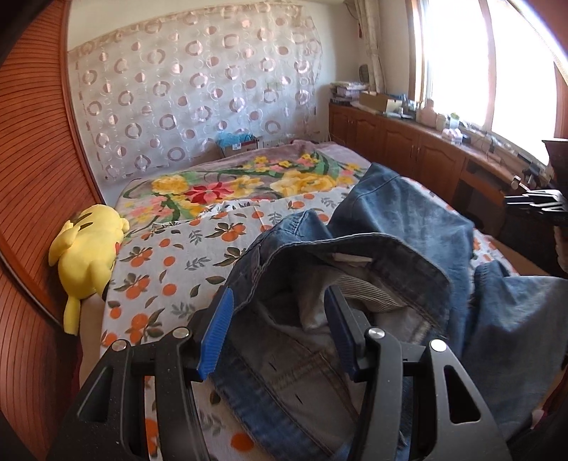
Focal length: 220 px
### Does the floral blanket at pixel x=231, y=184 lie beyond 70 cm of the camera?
yes

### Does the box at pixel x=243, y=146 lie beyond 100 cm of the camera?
yes

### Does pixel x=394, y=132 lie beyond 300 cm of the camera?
no

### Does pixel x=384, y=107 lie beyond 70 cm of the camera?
yes

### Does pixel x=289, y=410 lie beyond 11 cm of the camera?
yes

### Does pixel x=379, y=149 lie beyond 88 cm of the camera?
yes

